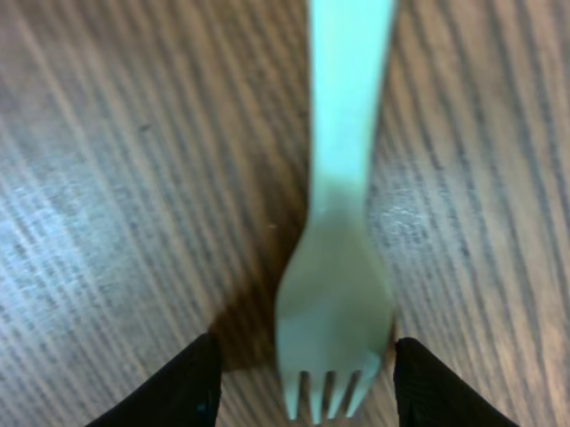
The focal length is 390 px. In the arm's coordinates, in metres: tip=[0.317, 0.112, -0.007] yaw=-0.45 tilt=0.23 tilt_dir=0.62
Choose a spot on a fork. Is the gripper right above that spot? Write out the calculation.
Fork: at (334, 308)
Where the gripper would land: (305, 344)
Error right in the image ≈ 0.006 m
Error up in the image ≈ 0.010 m
Image right, in the arm's axes = (cos(yaw), sin(yaw)) = (cos(-0.45), sin(-0.45)) = (0.900, -0.435)
Image up, in the arm's axes = (-sin(yaw), cos(yaw)) = (0.435, 0.900)
Move = error right * image right + error up * image up = 0.006 * (0.900, -0.435) + 0.010 * (0.435, 0.900) = (0.010, 0.006) m
Goal = tip + move = (0.317, 0.112) + (0.010, 0.006) = (0.327, 0.118) m
Length of the move = sqrt(0.010^2 + 0.006^2) = 0.012 m
Lined up (within 0.02 m)? 0.012 < 0.02, so yes
